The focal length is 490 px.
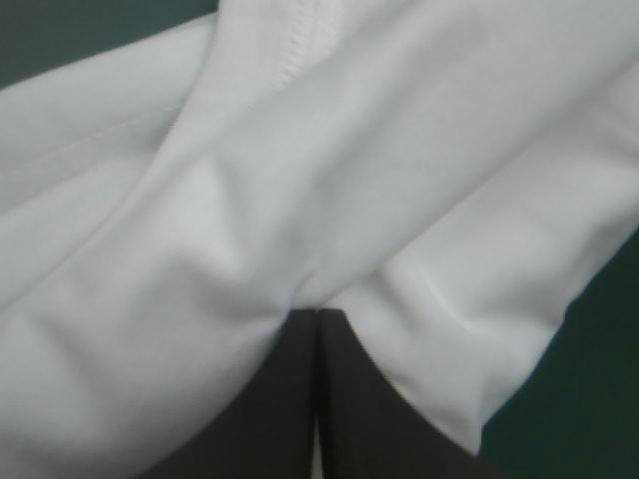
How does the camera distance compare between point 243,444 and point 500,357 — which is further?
point 500,357

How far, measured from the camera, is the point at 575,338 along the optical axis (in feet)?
0.562

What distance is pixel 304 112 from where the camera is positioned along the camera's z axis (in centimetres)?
11.3

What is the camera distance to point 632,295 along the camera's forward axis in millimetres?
181

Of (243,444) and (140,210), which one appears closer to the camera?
(243,444)

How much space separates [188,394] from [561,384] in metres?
0.128

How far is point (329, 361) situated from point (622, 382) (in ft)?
0.477

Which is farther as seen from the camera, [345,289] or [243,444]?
[345,289]

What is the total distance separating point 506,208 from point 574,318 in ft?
0.191

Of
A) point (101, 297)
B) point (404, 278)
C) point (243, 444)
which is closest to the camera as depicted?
point (243, 444)

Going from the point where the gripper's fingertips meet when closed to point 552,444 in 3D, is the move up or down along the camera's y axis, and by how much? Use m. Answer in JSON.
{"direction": "down", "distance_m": 0.046}

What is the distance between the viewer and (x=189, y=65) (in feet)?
0.367

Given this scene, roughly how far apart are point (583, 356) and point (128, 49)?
171 mm

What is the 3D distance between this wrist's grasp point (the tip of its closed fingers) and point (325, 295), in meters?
0.012

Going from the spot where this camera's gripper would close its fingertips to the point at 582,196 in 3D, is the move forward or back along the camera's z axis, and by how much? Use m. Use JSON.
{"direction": "forward", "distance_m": 0.026}

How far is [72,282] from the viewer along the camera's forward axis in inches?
4.07

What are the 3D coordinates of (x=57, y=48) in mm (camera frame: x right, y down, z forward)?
(-56, -36, 109)

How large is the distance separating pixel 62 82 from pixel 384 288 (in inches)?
3.54

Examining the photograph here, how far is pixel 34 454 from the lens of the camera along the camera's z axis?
3.93 inches

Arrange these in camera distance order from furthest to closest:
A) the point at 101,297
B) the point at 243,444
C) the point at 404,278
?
the point at 404,278 → the point at 101,297 → the point at 243,444

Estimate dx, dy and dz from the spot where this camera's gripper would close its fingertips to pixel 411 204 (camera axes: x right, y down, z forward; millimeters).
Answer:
(23, -34, 5)

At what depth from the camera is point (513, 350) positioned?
14.2 cm

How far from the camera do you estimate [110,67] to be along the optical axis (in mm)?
107

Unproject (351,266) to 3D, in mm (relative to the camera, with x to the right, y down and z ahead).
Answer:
(9, 13, 122)

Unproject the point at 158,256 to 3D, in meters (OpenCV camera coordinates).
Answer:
(-0.033, 0.009, 0.104)

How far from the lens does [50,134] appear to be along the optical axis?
0.104 meters

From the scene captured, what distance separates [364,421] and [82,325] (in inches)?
2.47
